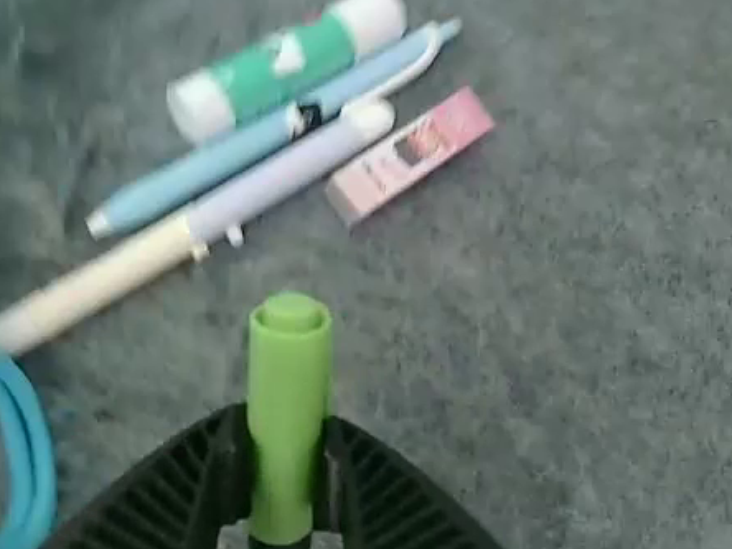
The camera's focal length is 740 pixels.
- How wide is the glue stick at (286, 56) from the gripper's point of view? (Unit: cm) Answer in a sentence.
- Edge to edge, the glue stick at (286, 56) spans 2 cm.
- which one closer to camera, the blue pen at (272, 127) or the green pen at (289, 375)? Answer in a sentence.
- Of the blue pen at (272, 127) and the green pen at (289, 375), the one in front from the camera's view is the green pen.
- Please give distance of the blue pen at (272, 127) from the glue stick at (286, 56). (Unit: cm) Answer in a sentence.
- Measured point to point, the blue pen at (272, 127) and the glue stick at (286, 56) are 2 cm apart.
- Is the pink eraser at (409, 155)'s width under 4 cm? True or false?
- True.
